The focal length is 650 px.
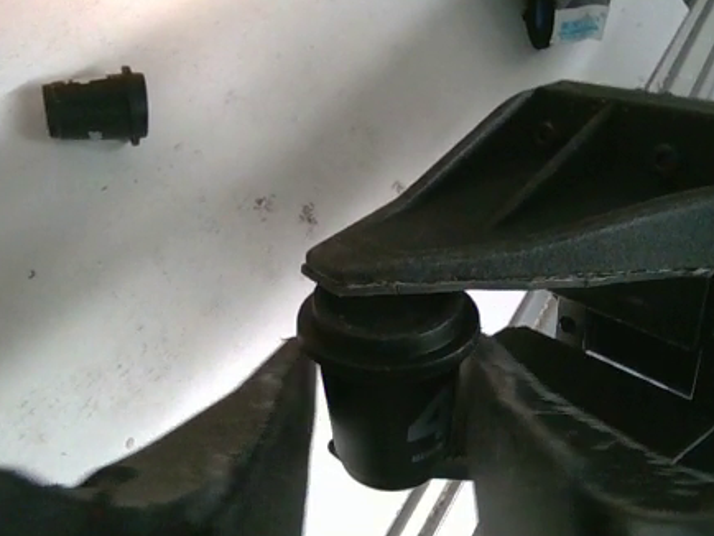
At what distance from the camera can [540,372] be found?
165 mm

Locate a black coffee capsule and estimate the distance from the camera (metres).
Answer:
[392,411], 0.131 metres

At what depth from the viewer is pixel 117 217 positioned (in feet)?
0.982

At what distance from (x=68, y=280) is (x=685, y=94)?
537 mm

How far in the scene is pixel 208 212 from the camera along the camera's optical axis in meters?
0.323

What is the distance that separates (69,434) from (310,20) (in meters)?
0.266

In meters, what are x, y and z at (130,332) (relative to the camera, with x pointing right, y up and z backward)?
(-0.102, -0.029, -0.290)

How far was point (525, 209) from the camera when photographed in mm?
132

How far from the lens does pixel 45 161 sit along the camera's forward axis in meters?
0.288

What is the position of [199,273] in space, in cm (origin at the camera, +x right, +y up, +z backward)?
(-7.7, -0.3, -31.4)

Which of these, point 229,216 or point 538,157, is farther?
point 229,216

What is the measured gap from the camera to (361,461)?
139mm

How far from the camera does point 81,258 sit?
0.287m

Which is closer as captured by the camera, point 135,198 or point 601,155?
point 601,155

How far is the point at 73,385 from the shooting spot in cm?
27.3

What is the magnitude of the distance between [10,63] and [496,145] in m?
0.245

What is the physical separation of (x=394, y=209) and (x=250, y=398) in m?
0.054

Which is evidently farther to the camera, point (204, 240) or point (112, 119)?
point (204, 240)
